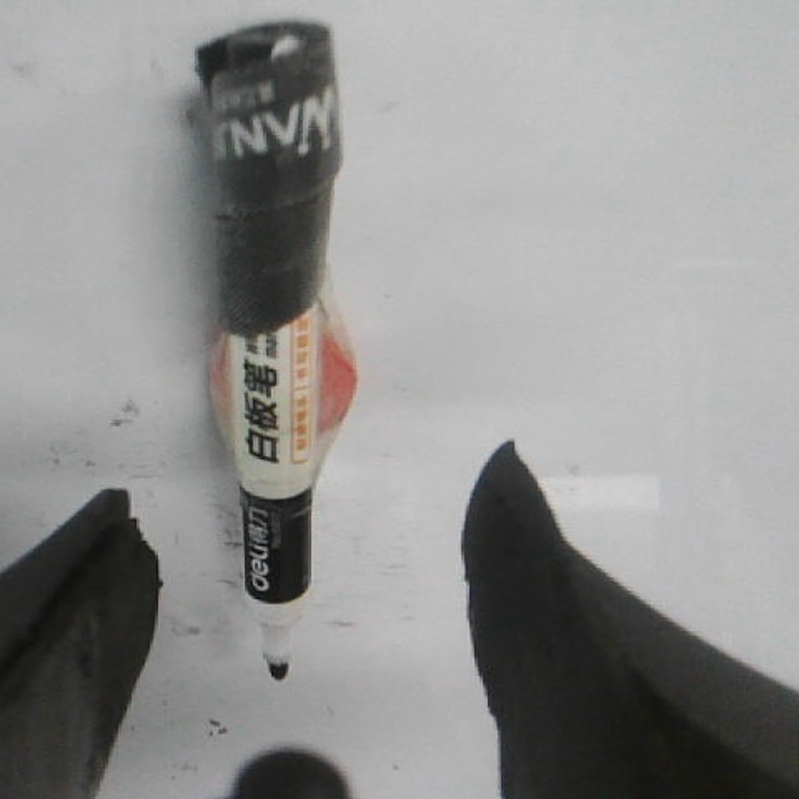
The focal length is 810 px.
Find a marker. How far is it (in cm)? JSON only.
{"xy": [283, 367], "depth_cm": 14.3}
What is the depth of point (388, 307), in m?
0.165
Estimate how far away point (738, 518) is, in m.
0.196
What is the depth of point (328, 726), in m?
0.234
